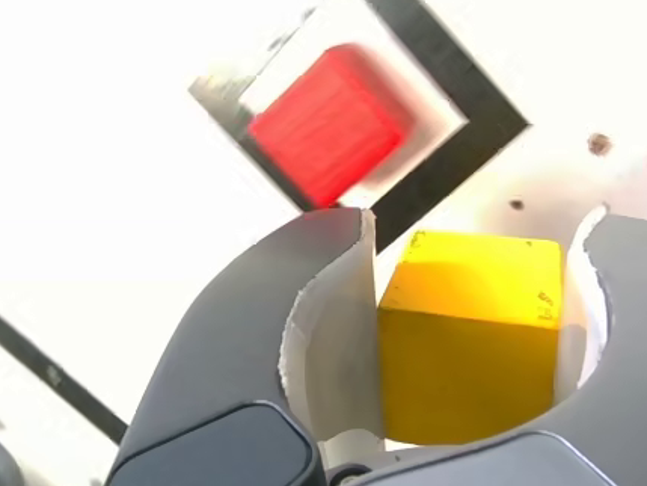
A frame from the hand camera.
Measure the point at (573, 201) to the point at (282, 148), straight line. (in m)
Just about 0.117 metres.
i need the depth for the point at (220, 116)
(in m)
I'd estimate 0.256 metres.
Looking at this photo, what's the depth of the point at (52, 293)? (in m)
Somewhere near 0.316 metres.
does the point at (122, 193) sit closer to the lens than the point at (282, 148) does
no
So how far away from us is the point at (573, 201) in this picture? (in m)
Approximately 0.230 metres.
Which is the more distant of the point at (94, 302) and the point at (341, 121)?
I think the point at (94, 302).
